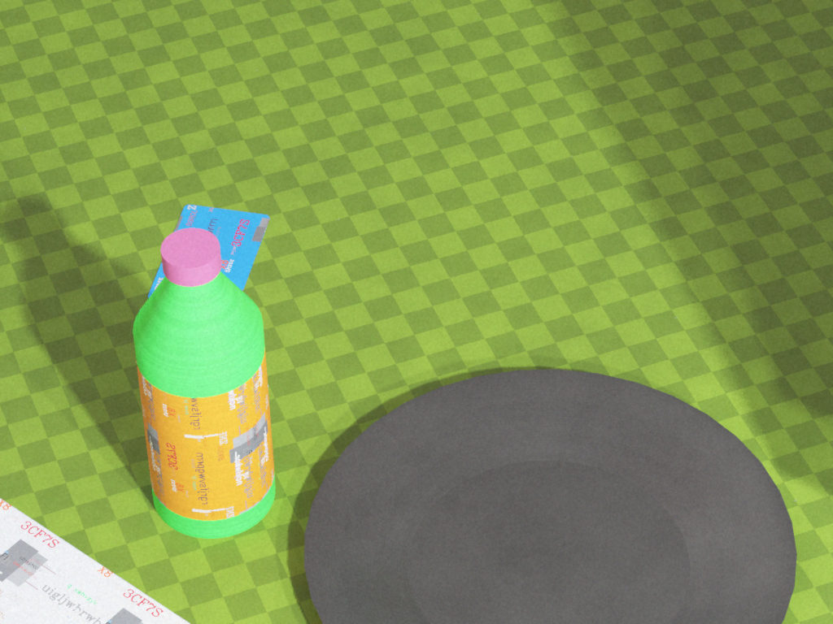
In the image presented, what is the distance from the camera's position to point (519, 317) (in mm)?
1643

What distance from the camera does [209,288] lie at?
56.09 inches

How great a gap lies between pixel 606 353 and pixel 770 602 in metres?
0.217

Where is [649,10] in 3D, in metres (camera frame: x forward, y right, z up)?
(1.848, 0.154, 0.199)

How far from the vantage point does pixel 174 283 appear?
1.418m

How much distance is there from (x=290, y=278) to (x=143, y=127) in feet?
0.560

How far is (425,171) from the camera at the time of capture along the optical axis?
173.6 centimetres

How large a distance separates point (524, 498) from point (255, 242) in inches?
10.41

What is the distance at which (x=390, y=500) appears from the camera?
152.8cm

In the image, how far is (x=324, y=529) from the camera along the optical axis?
1.503 m

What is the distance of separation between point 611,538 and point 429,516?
0.328 feet

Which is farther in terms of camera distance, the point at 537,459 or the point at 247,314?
the point at 537,459

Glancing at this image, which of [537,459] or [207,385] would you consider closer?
[207,385]

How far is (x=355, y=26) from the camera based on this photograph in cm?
184.1

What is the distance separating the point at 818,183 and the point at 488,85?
22.4 cm

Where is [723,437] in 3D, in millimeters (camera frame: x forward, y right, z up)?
(1545, 170, -69)

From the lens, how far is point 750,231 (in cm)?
169.3

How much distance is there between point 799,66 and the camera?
5.921 feet

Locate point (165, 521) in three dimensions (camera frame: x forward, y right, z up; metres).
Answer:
(1.530, -0.137, -0.115)

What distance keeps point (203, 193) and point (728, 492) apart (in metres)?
0.401
